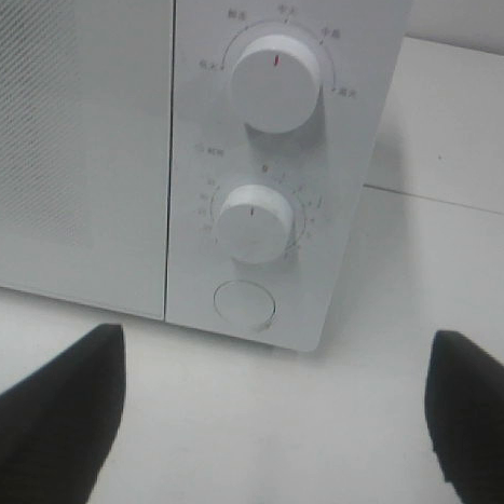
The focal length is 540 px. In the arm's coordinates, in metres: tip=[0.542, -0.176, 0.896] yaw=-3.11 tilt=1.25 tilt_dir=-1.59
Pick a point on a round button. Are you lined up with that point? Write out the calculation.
Round button: pixel (275, 78)
Spot straight below the gripper: below the image
Error right in the image ≈ -0.002 m
Error up in the image ≈ 0.131 m
Image right, in the arm's axes = (cos(yaw), sin(yaw)) = (cos(-3.11), sin(-3.11)) = (-1.000, -0.032)
Image up, in the arm's axes = (-sin(yaw), cos(yaw)) = (0.032, -1.000)
Move = error right × image right + error up × image up = -0.002 × (-1.000, -0.032) + 0.131 × (0.032, -1.000) = (0.006, -0.131) m
New position = tip + move = (0.542, -0.176) + (0.006, -0.131) = (0.548, -0.307) m
Distance to move = √(0.006² + (-0.131)²) = 0.131 m
Lined up (within 0.02 m)? 0.131 ≥ 0.02, so no
